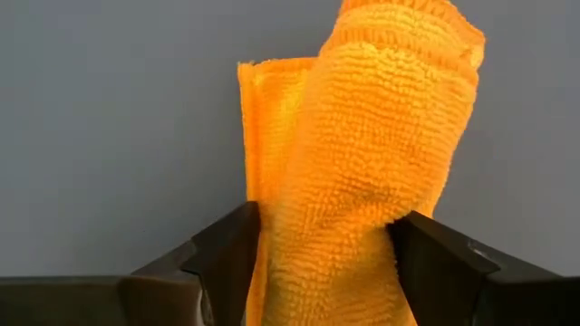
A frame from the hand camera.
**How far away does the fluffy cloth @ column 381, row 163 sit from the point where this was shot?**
8cm

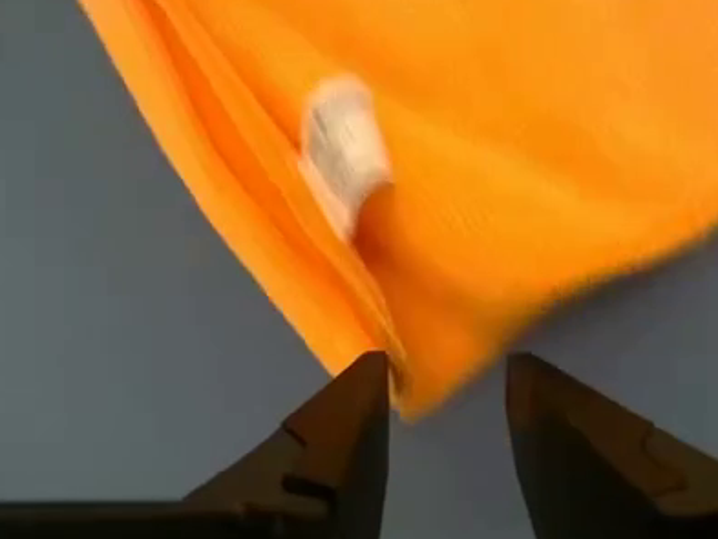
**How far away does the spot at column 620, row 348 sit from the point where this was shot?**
12cm

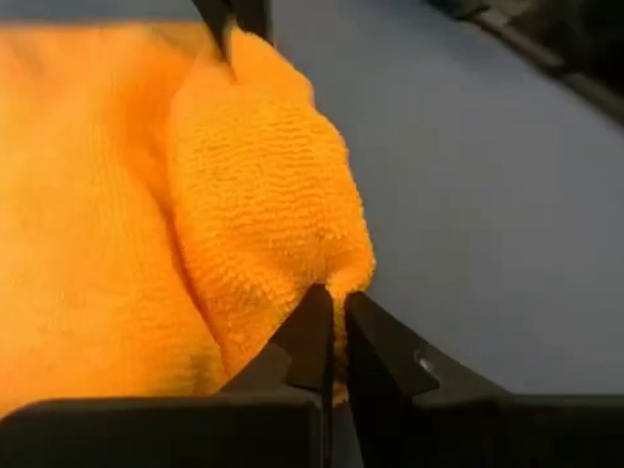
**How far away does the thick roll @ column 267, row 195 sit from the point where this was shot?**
11cm

